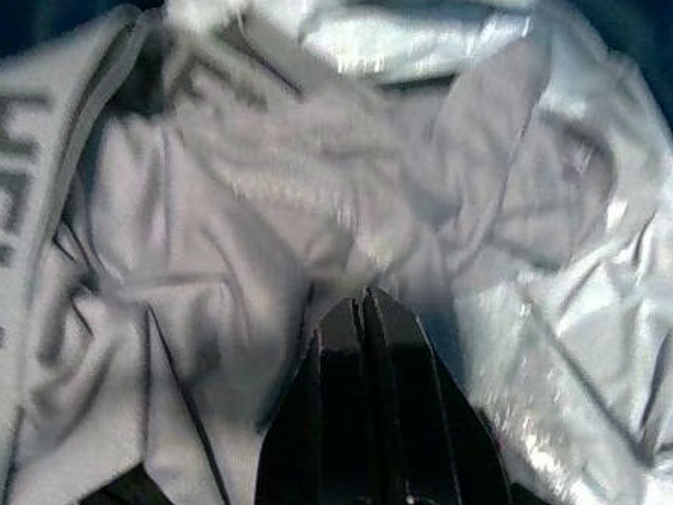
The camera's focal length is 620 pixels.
Looking through the camera, the spot at [303, 266] is about 12.6 centimetres away.
Depth comparison of the spot at [207, 452] and the spot at [262, 238]: the farther is the spot at [262, 238].
The camera sees the spot at [153, 300] at a depth of 11.1 centimetres.
